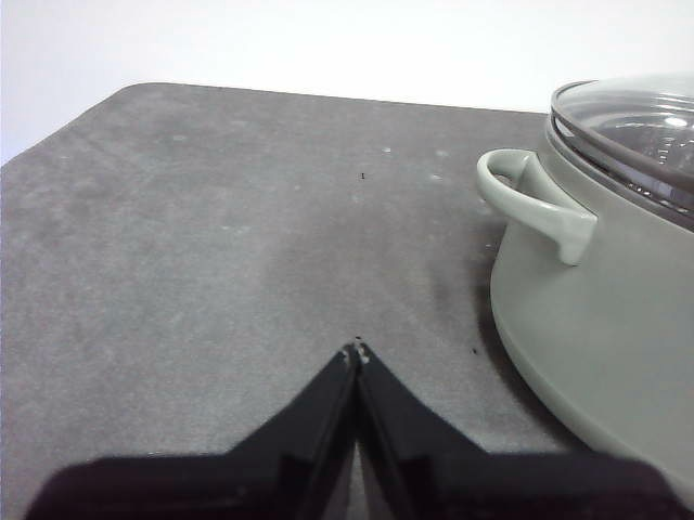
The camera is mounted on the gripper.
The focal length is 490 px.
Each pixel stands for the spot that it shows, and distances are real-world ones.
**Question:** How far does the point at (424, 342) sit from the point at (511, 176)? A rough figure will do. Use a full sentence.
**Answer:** The point at (511, 176) and the point at (424, 342) sit about 12 cm from each other.

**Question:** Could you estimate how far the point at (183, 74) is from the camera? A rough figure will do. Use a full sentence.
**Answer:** Measured from the camera, the point at (183, 74) is 72 cm away.

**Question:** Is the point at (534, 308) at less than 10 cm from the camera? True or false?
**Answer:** False

